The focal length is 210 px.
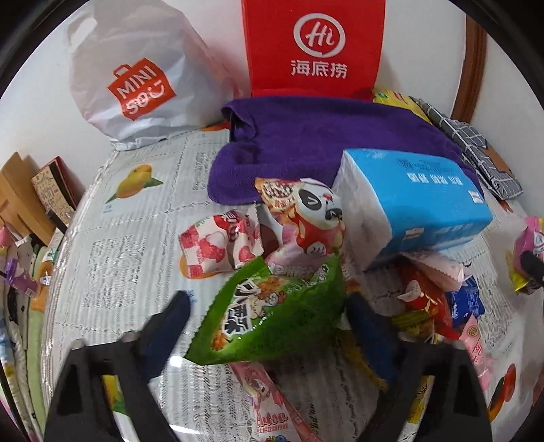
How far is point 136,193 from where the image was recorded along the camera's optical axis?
0.22m

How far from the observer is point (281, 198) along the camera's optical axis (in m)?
0.13

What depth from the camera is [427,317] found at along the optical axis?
0.07 metres

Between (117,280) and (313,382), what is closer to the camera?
(313,382)

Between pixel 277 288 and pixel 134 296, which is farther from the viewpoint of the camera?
pixel 134 296

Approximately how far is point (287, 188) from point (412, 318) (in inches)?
3.91

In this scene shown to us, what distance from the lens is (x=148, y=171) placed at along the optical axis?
0.786ft

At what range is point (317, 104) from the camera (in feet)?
0.97

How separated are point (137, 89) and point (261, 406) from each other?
377mm

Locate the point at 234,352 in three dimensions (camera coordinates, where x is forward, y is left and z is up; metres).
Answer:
(0.080, 0.015, -0.051)

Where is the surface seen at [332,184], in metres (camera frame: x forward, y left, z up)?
(0.188, -0.061, 0.049)

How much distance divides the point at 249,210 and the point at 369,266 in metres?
0.11

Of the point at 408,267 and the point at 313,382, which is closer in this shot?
the point at 313,382

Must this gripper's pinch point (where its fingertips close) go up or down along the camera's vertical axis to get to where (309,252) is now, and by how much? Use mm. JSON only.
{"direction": "up", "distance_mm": 25}

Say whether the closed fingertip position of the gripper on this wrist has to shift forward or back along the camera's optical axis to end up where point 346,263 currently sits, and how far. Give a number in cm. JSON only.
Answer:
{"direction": "forward", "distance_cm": 2.6}

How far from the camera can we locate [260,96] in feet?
0.93

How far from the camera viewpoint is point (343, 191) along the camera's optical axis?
0.17 m

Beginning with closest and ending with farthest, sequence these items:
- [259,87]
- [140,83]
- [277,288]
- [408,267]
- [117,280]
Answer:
1. [277,288]
2. [408,267]
3. [117,280]
4. [140,83]
5. [259,87]

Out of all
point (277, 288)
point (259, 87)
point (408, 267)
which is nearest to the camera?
point (277, 288)

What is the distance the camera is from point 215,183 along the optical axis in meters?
0.18

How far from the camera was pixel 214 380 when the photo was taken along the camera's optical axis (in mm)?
108

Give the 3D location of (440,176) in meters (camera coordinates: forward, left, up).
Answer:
(0.130, -0.150, 0.052)

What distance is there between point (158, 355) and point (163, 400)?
7.4cm

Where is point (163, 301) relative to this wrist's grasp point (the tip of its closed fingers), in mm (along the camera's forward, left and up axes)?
(10, 81, -16)

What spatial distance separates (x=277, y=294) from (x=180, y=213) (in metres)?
0.15

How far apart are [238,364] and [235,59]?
0.48m

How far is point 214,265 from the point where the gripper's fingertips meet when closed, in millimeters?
38
